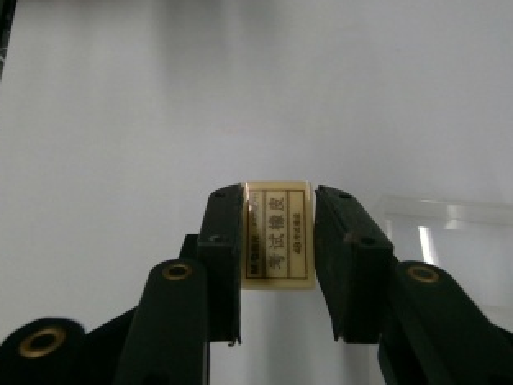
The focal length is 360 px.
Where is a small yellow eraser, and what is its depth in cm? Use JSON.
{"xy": [276, 208], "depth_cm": 9.0}
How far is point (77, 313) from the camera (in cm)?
15.4
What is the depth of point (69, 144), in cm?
18.4
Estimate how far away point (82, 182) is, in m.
0.176
